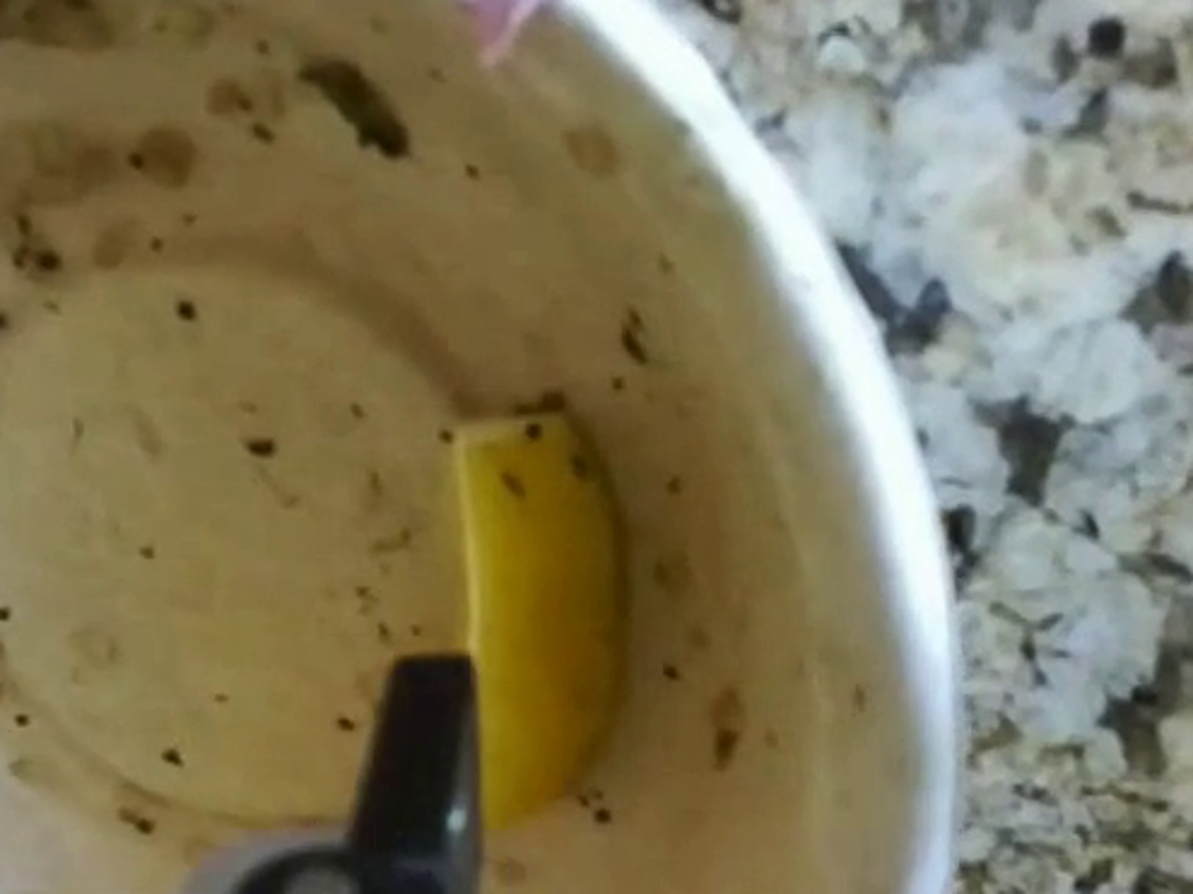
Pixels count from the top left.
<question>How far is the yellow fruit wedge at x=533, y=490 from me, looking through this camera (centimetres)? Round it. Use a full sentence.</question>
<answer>Seen from the camera, the yellow fruit wedge at x=533, y=490 lies at a depth of 22 cm.</answer>
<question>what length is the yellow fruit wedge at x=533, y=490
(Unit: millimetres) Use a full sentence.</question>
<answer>At its longest, the yellow fruit wedge at x=533, y=490 measures roughly 52 mm.</answer>
